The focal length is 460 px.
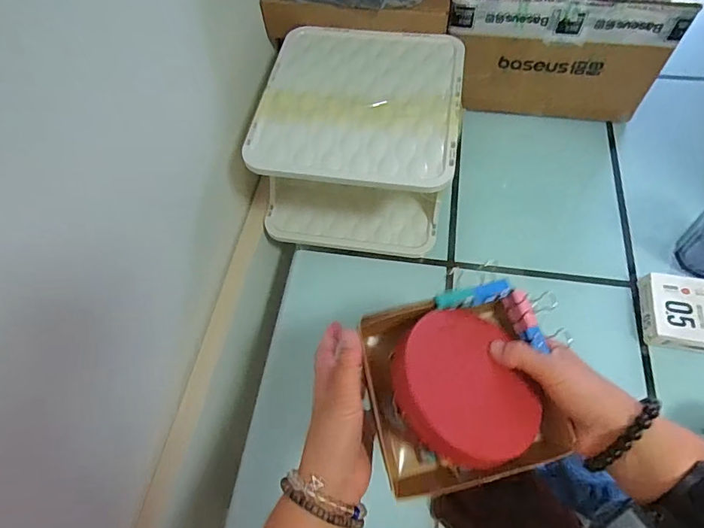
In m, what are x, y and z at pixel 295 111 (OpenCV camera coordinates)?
(-0.068, -0.182, 0.545)

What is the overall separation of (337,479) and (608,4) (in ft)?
2.040

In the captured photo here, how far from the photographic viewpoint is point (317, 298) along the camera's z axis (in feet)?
1.981

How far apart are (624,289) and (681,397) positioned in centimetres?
13.9

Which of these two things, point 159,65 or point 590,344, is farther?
point 590,344

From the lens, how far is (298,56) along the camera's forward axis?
592 mm

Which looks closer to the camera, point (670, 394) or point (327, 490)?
point (327, 490)

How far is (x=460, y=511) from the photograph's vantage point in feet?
1.469

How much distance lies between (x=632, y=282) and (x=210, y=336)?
0.540 m

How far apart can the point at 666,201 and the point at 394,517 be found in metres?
0.569

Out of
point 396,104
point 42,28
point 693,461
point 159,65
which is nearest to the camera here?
point 693,461

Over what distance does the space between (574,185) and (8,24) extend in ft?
2.210

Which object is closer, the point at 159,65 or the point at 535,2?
the point at 159,65

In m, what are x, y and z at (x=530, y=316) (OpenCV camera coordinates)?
(0.145, 0.042, 0.370)

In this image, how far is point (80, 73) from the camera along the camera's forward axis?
0.397m

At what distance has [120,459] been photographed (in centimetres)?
45.5

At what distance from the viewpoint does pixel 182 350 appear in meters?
0.535

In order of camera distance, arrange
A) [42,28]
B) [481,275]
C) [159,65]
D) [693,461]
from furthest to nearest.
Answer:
[481,275]
[159,65]
[42,28]
[693,461]

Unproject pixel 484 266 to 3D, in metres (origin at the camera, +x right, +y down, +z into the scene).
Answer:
(0.179, 0.004, 0.614)

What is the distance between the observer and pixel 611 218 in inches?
24.84

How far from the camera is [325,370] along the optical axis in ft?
1.201

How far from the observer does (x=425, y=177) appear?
0.492 m

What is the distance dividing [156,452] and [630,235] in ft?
2.139
